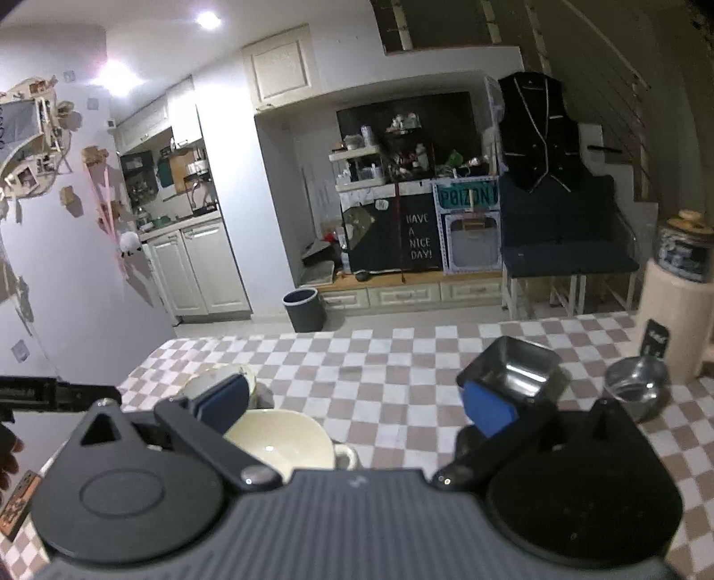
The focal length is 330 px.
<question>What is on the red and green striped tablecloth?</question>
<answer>The tablecloth is checkered, not striped.</answer>
<question>What's the camera's distance to the black chalkboard sign at pixel x=418, y=237 (metres)?</question>
<answer>2.01 m</answer>
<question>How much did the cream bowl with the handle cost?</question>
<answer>I can't tell its price from the photo.</answer>
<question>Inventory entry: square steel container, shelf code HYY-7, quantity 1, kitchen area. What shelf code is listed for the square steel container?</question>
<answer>HYY-7</answer>
<question>Tell which is farther away: the square stainless steel container at pixel x=518, y=370 or point x=160, y=328.</question>
<answer>point x=160, y=328</answer>
<question>Camera distance of the dark vest at pixel x=538, y=134 (metres)?</question>
<answer>1.46 m</answer>
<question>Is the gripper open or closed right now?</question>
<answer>The gripper is open, with a wide gap between its fingers.</answer>
